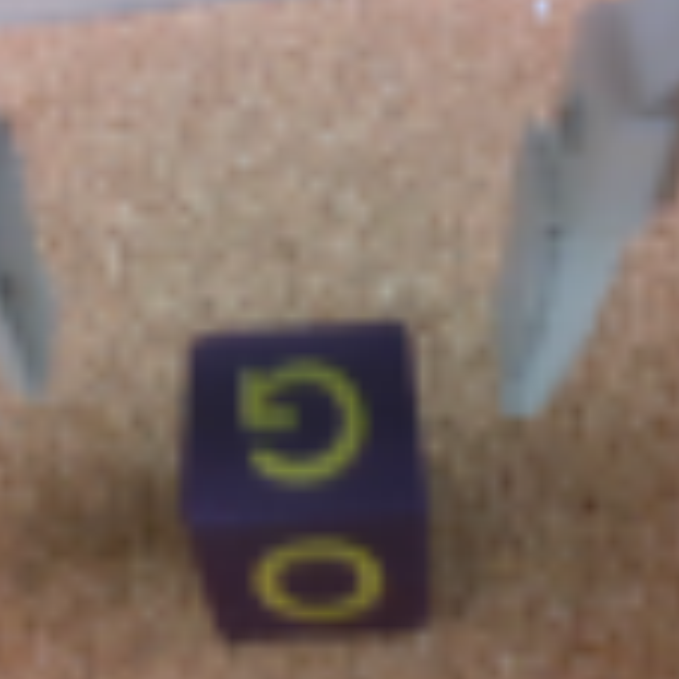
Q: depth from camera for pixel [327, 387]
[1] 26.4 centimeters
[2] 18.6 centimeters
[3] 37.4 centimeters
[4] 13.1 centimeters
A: [2] 18.6 centimeters
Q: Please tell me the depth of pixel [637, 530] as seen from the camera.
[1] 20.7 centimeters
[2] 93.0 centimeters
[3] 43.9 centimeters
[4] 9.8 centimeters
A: [1] 20.7 centimeters
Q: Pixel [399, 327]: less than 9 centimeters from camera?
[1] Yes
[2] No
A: [2] No
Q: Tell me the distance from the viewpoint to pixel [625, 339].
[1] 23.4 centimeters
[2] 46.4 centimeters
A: [1] 23.4 centimeters
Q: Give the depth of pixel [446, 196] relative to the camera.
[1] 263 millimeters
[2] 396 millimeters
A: [1] 263 millimeters
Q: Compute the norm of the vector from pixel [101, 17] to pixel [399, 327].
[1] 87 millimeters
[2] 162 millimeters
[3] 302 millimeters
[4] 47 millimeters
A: [2] 162 millimeters
